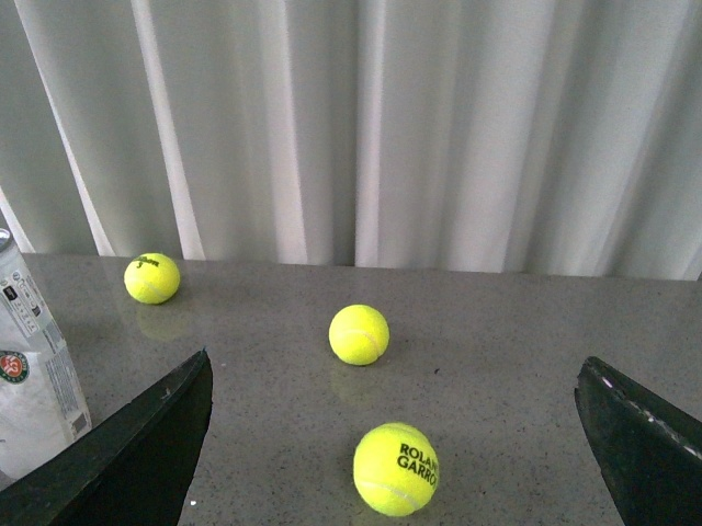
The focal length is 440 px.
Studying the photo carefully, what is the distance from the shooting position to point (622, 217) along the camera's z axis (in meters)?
0.65

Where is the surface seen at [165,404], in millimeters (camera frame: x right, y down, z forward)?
(-34, 25, 79)

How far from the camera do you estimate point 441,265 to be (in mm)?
728

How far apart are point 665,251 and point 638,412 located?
74.1 cm

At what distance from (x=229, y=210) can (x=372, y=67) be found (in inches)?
12.23

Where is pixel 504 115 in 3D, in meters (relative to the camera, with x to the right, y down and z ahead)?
(0.199, -0.200, 0.568)

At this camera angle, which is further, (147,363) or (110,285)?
(110,285)

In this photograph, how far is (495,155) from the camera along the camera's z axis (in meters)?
0.60

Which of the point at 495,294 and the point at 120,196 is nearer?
the point at 495,294

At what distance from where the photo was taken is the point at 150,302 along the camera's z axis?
0.59 metres

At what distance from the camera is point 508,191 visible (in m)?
0.62

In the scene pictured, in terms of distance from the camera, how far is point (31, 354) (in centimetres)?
30.8

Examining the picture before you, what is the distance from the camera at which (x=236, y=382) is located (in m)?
0.48

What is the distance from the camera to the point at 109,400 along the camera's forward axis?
45.3 cm

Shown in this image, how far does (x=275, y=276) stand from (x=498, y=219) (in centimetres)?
34.8

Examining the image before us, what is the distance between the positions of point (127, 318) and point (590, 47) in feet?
2.28

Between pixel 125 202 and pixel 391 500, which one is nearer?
pixel 391 500
